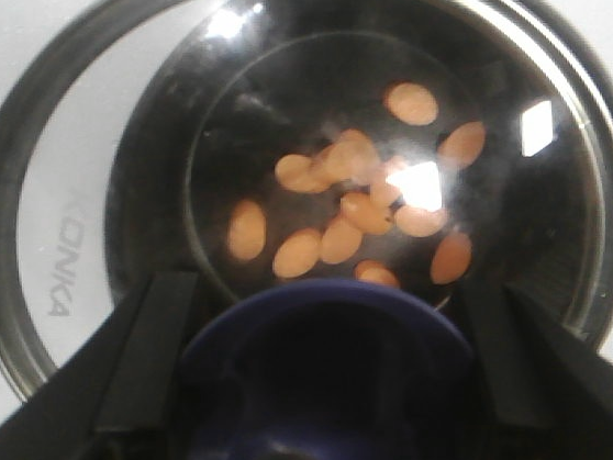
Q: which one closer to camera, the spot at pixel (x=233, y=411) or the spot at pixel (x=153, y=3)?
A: From the camera's viewpoint, the closer of the spot at pixel (x=233, y=411) and the spot at pixel (x=153, y=3) is the spot at pixel (x=233, y=411).
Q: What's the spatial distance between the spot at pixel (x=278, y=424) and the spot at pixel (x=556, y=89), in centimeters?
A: Between the spot at pixel (x=278, y=424) and the spot at pixel (x=556, y=89), the distance is 11.9 cm.
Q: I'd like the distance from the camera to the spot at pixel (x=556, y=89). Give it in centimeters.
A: The camera is separated from the spot at pixel (x=556, y=89) by 15.1 cm.
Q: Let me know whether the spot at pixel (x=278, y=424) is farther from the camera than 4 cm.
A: yes
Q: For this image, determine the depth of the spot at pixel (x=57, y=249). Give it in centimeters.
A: In camera coordinates, the spot at pixel (x=57, y=249) has a depth of 25.0 cm.
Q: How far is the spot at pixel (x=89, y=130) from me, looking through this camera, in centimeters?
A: The spot at pixel (x=89, y=130) has a depth from the camera of 24.2 cm.
